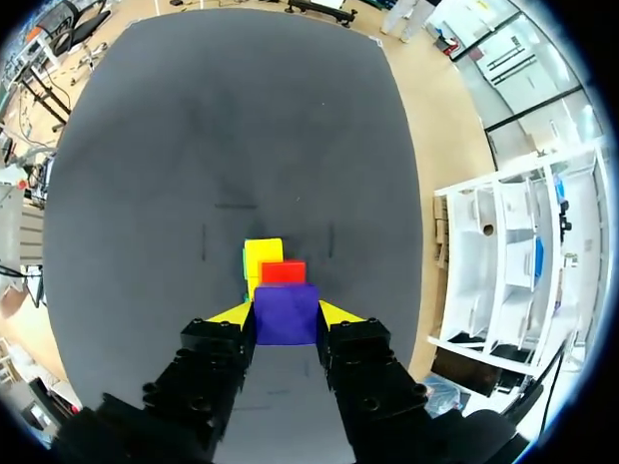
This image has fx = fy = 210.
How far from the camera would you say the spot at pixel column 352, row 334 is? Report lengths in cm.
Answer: It's 7.8 centimetres away.
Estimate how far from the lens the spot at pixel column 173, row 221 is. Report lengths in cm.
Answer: The spot at pixel column 173, row 221 sits about 21.9 centimetres away.
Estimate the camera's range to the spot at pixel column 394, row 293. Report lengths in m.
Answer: 0.308 metres or so.
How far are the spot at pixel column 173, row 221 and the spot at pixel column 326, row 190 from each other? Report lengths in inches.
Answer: Just about 8.1 inches.
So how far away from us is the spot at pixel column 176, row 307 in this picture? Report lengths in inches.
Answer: Close to 8.3 inches.
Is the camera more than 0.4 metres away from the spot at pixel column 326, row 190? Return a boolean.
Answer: False
